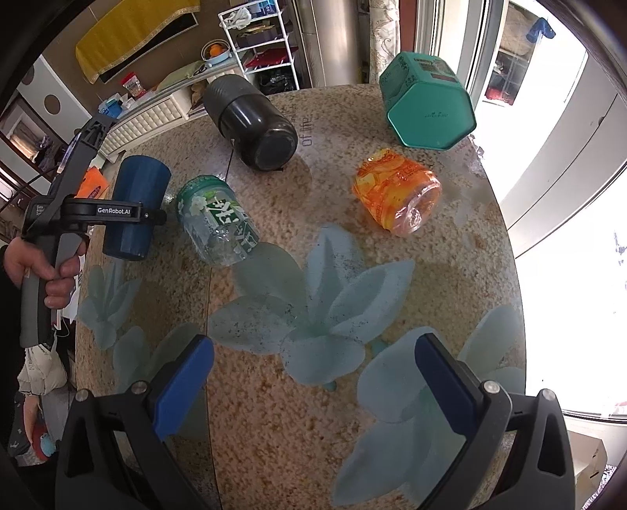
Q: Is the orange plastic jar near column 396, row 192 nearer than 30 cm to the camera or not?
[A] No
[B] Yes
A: [B]
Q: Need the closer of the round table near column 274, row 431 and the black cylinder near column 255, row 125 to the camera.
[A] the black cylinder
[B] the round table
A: [B]
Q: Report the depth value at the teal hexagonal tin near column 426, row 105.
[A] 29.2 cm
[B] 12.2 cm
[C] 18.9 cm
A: [C]
